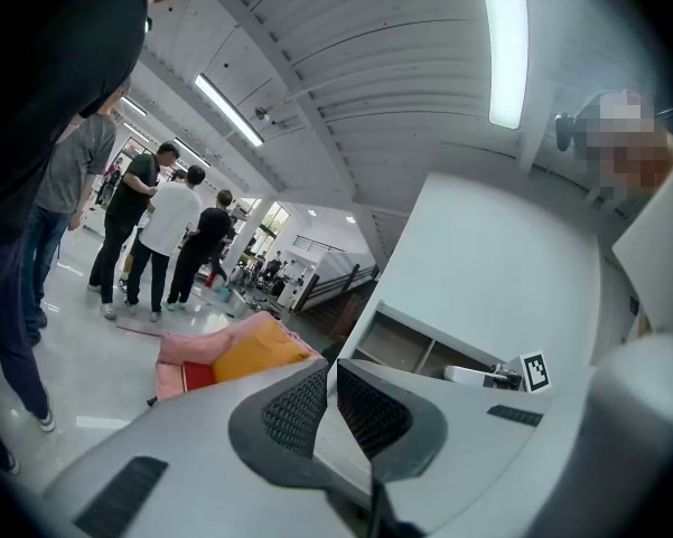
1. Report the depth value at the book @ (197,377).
Approx. 62.7 cm.
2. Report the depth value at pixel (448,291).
Approx. 82.0 cm.
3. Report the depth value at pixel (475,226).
Approx. 86.6 cm.
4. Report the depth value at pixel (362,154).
Approx. 190.3 cm.
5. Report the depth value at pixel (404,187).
Approx. 204.5 cm.
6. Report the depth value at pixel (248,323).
Approx. 104.0 cm.
